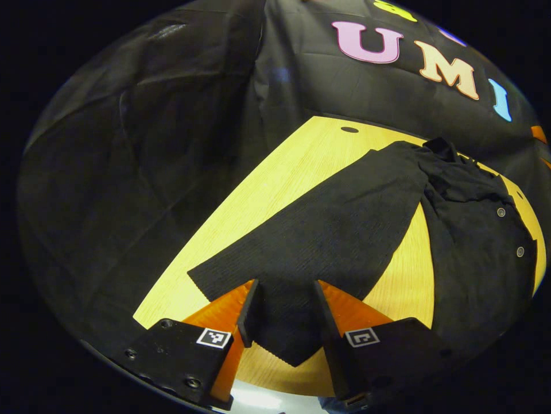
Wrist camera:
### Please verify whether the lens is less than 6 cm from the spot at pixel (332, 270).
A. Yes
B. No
B

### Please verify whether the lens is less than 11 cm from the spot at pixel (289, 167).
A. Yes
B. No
B

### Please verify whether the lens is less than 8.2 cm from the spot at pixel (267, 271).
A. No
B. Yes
A

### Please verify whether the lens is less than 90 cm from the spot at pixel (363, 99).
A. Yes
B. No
A

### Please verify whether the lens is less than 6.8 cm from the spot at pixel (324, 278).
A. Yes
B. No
B

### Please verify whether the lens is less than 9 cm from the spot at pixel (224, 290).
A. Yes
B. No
B

